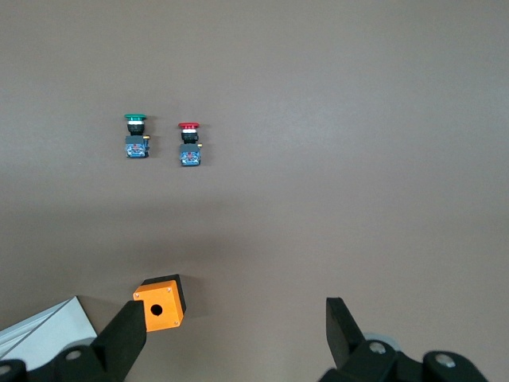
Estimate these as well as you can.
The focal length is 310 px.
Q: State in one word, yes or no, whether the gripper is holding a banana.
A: No
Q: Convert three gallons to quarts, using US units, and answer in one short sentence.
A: Three US gallons is 12 quarts.
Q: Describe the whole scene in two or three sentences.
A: Two small parts with blue bodies, one topped in teal and the other in red, stand out on a plain grey-beige surface. Nearer the bottom are an orange block with a dark round hole and a white object partly cut off at the left edge. Two black gripper fingers reach in from the bottom corners.
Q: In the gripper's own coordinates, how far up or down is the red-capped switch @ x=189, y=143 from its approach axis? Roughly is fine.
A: up by 10 cm
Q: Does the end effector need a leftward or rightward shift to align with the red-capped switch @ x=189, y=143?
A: left
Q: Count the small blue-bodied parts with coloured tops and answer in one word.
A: Two
